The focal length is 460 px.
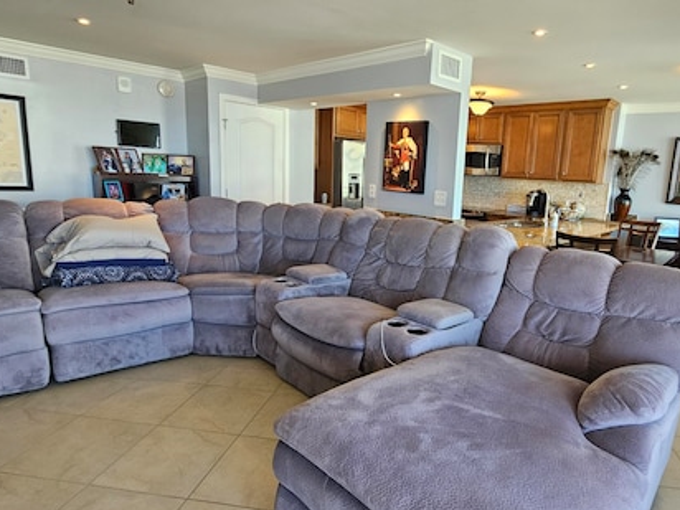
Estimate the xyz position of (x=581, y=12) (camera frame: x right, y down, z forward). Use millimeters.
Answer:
(1462, -1459, 2626)

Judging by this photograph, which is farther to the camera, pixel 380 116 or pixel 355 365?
pixel 380 116

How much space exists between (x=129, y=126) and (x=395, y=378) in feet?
15.3

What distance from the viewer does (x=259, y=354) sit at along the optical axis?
10.8 feet

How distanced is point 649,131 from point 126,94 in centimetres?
624

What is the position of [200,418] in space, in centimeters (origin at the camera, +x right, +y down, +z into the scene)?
(-72, 87, 255)

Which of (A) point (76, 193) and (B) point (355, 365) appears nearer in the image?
(B) point (355, 365)

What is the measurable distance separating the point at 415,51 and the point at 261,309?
230 centimetres

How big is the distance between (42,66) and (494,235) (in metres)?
4.63

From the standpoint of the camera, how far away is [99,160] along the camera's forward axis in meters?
5.04

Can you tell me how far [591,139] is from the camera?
5.49 m

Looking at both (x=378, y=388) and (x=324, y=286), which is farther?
(x=324, y=286)

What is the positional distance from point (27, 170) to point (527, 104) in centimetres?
581

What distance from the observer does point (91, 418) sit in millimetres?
2582

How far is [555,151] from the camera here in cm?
583

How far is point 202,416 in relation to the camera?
8.43 feet

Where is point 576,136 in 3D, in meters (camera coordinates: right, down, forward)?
(3.08, -1.54, 5.63)

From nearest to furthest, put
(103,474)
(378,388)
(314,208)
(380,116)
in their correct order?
(378,388), (103,474), (314,208), (380,116)

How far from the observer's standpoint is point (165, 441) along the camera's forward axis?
7.68 ft

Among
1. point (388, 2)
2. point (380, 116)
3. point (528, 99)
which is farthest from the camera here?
point (528, 99)

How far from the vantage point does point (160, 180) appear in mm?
5229

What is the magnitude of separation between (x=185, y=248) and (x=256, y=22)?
5.78 ft

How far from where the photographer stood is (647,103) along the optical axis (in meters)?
5.39
